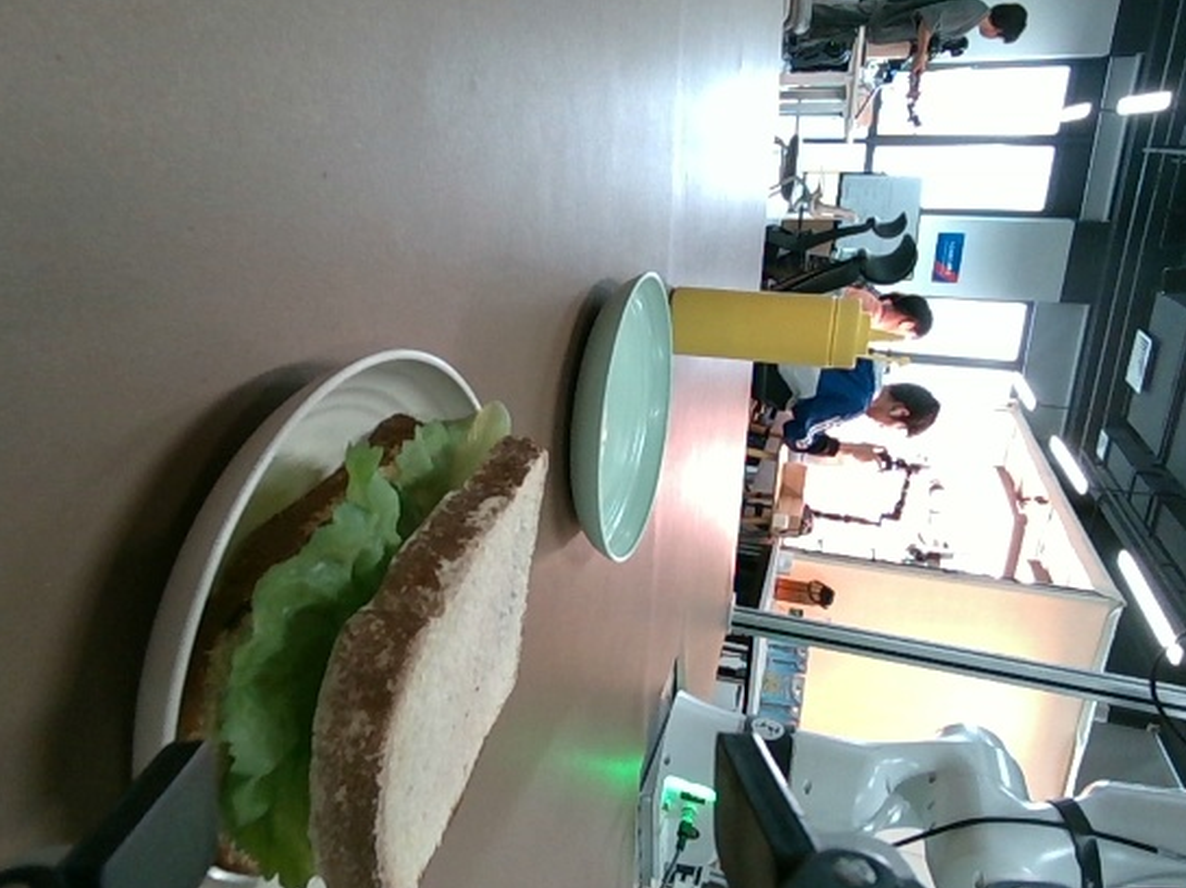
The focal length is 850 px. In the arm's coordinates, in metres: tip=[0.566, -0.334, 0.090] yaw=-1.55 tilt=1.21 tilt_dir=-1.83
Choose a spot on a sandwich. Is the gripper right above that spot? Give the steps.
Sandwich: pixel (351, 677)
Spot straight below the gripper: (170, 674)
Gap right in the picture ≈ 0.022 m
Gap up in the picture ≈ -0.007 m
Picture right, in the arm's axes = (cos(yaw), sin(yaw)) = (cos(-1.55), sin(-1.55)) = (0.021, -1.000)
Picture up, in the arm's axes = (-sin(yaw), cos(yaw)) = (1.000, 0.021)
Move = gap right × picture right + gap up × picture up = 0.022 × (0.021, -1.000) + (-0.007) × (1.000, 0.021) = (-0.007, -0.022) m
New position = tip + move = (0.566, -0.334) + (-0.007, -0.022) = (0.559, -0.356) m
Distance to move = √((-0.007)² + (-0.022)²) = 0.023 m
Lined up (within 0.02 m)? 0.023 ≥ 0.02, so no
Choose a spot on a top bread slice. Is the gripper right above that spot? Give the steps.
Top bread slice: pixel (423, 664)
Spot straight below the gripper: (170, 674)
Gap right in the picture ≈ 0.037 m
Gap up in the picture ≈ -0.011 m
Picture right, in the arm's axes = (cos(yaw), sin(yaw)) = (cos(-1.55), sin(-1.55)) = (0.021, -1.000)
Picture up, in the arm's axes = (-sin(yaw), cos(yaw)) = (1.000, 0.021)
Move = gap right × picture right + gap up × picture up = 0.037 × (0.021, -1.000) + (-0.011) × (1.000, 0.021) = (-0.010, -0.037) m
New position = tip + move = (0.566, -0.334) + (-0.010, -0.037) = (0.556, -0.371) m
Distance to move = √((-0.010)² + (-0.037)²) = 0.038 m
Lined up (within 0.02 m)? 0.038 ≥ 0.02, so no
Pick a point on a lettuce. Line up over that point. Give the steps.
Lettuce: pixel (312, 590)
Spot straight below the gripper: (170, 674)
Gap right in the picture ≈ 0.035 m
Gap up in the picture ≈ 0.005 m
Picture right, in the arm's axes = (cos(yaw), sin(yaw)) = (cos(-1.55), sin(-1.55)) = (0.021, -1.000)
Picture up, in the arm's axes = (-sin(yaw), cos(yaw)) = (1.000, 0.021)
Move = gap right × picture right + gap up × picture up = 0.035 × (0.021, -1.000) + 0.005 × (1.000, 0.021) = (0.006, -0.035) m
New position = tip + move = (0.566, -0.334) + (0.006, -0.035) = (0.572, -0.369) m
Distance to move = √(0.006² + (-0.035)²) = 0.036 m
Lined up before the move (within 0.02 m)? 0.036 ≥ 0.02, so no
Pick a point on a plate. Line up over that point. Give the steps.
Plate: pixel (601, 410)
Spot straight below the gripper: (170, 674)
Gap right in the picture ≈ 0.333 m
Gap up in the picture ≈ -0.042 m (as if seen from straight overhead; perspective puts the point's pixel above the landing spot)
Picture right, in the arm's axes = (cos(yaw), sin(yaw)) = (cos(-1.55), sin(-1.55)) = (0.021, -1.000)
Picture up, in the arm's axes = (-sin(yaw), cos(yaw)) = (1.000, 0.021)
Move = gap right × picture right + gap up × picture up = 0.333 × (0.021, -1.000) + (-0.042) × (1.000, 0.021) = (-0.035, -0.334) m
New position = tip + move = (0.566, -0.334) + (-0.035, -0.334) = (0.531, -0.668) m
Distance to move = √((-0.035)² + (-0.334)²) = 0.336 m
Lined up before the move (within 0.02 m)? 0.336 ≥ 0.02, so no
